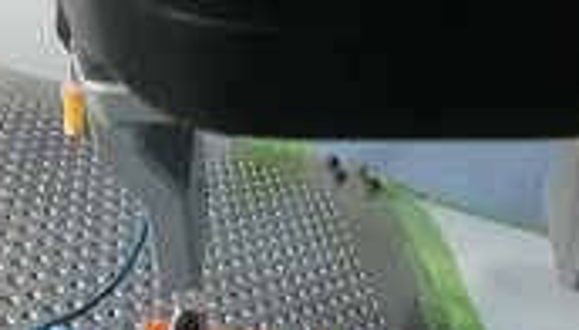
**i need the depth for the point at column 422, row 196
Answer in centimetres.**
around 88.5 cm

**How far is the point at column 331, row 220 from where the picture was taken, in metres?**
around 0.735 m

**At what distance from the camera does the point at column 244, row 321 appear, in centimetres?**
around 54.8 cm

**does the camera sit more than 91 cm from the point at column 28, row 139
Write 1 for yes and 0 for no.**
0

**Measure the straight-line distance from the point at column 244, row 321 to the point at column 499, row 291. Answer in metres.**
around 0.242 m

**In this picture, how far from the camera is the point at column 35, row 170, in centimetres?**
around 64.6 cm

